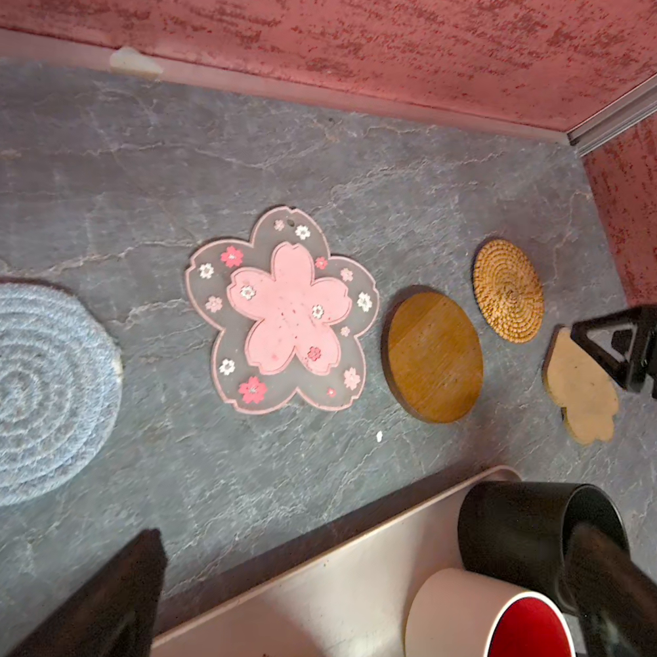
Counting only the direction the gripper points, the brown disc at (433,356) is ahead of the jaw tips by 26 centimetres.
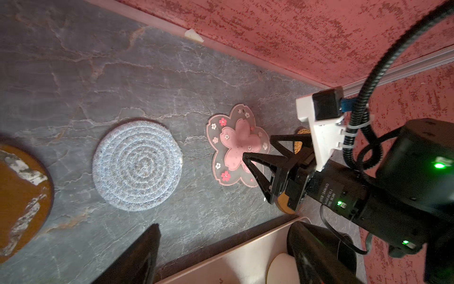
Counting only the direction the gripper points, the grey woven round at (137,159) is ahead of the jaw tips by 11 centimetres.
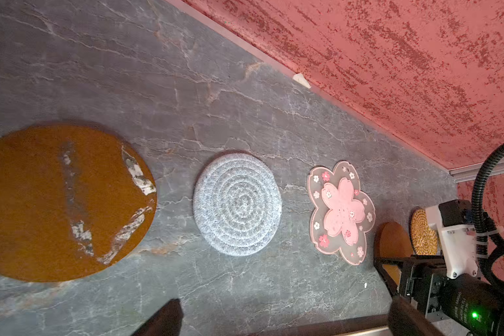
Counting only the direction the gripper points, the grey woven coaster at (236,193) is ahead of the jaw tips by 15 centimetres.
